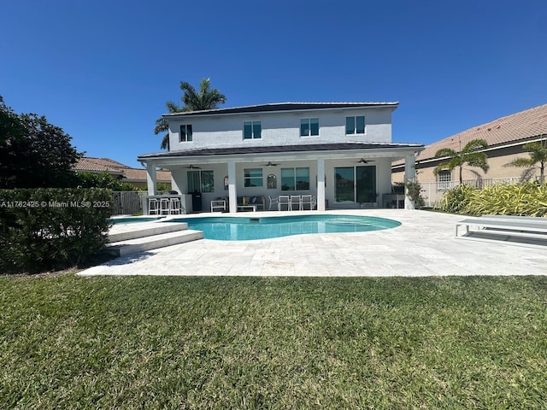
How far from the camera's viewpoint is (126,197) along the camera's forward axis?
14484 mm

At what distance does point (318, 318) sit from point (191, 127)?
17.8 m

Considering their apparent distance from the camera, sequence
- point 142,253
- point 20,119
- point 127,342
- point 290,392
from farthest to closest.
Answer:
1. point 20,119
2. point 142,253
3. point 127,342
4. point 290,392

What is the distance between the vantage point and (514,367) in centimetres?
174

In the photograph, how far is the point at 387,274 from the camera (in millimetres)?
3592

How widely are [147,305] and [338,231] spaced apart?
737cm

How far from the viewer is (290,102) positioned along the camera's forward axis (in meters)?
17.4

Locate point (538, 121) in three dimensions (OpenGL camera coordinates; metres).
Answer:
(16.76, 5.28, -13.66)

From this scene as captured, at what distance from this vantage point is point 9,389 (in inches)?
65.9

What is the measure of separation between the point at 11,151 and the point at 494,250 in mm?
19765

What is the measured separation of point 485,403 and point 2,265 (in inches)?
280

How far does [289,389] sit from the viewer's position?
1.62 meters

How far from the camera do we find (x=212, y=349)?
6.66ft

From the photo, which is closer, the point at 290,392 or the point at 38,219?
the point at 290,392

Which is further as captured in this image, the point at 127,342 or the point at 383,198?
the point at 383,198

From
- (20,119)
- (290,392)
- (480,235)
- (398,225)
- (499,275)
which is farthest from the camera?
(20,119)

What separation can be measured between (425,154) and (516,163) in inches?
401

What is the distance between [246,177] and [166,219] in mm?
7039

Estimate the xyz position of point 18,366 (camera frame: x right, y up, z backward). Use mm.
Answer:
(-2255, -1424, -1906)

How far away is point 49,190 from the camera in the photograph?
3.99 meters

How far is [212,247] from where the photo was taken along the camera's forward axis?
18.9 feet

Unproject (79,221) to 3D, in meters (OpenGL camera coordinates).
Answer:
(-3.79, -0.33, -4.21)

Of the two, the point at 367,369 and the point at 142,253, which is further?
the point at 142,253
